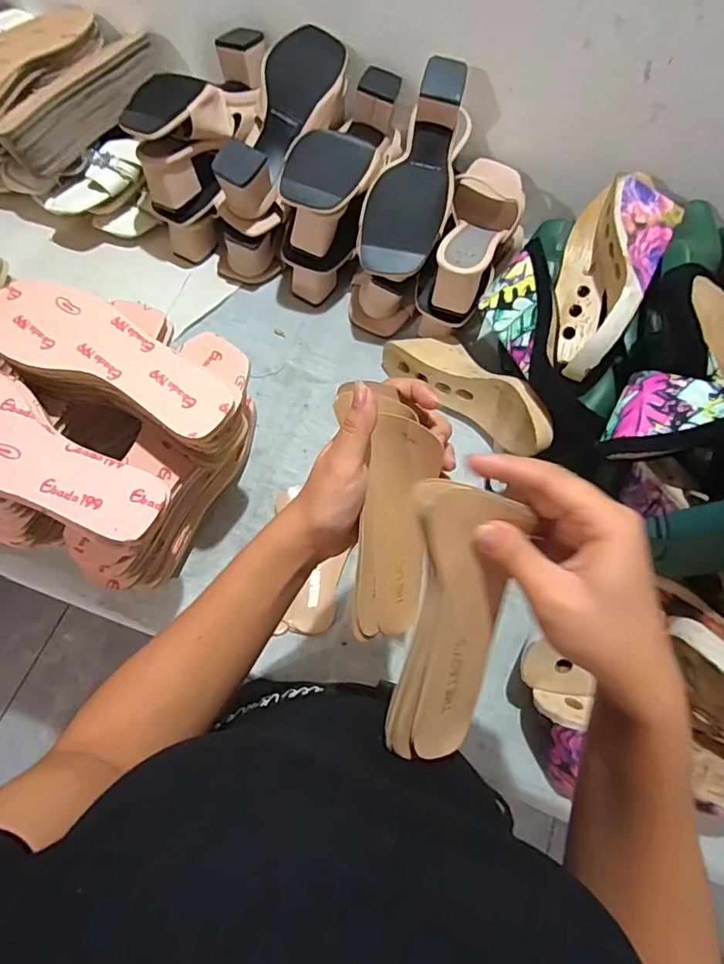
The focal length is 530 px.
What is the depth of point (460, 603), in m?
0.271
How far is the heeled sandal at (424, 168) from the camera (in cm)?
60.7
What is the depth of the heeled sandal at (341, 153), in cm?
62.8
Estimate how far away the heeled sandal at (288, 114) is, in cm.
62.6
